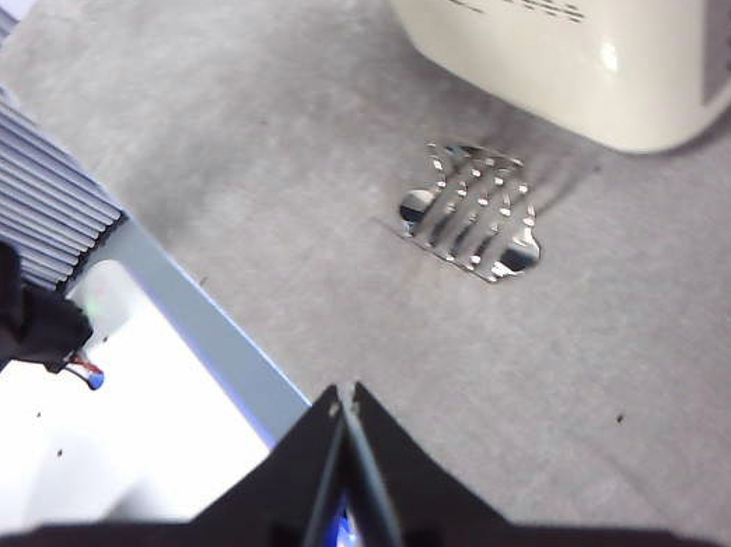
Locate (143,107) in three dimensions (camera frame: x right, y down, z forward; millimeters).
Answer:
(-235, -177, 665)

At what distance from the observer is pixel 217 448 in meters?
0.49

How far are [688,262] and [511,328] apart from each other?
0.11m

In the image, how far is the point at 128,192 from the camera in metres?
0.63

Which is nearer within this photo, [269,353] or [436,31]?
[436,31]

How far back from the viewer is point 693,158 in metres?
0.41

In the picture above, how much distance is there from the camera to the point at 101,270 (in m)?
0.62

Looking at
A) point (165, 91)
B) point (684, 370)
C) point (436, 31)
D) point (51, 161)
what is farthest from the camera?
point (51, 161)

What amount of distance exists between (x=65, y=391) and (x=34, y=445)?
0.06 meters

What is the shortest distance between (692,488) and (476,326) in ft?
0.50

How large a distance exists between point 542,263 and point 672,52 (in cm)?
15.2

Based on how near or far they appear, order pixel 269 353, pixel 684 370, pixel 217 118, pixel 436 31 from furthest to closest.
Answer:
pixel 217 118 → pixel 269 353 → pixel 436 31 → pixel 684 370

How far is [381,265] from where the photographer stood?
0.48 m

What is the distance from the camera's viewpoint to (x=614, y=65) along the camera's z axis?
1.080ft

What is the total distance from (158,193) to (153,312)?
122 millimetres

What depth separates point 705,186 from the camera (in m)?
0.40

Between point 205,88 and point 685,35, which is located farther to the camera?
point 205,88

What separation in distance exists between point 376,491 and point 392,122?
1.499ft

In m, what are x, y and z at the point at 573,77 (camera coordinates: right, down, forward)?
(0.117, -0.110, 0.361)

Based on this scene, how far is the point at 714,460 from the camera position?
34.7cm

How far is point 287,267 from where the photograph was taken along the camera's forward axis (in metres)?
0.51

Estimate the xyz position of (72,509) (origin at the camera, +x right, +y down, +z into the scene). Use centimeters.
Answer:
(-24.8, 20.0, 52.7)
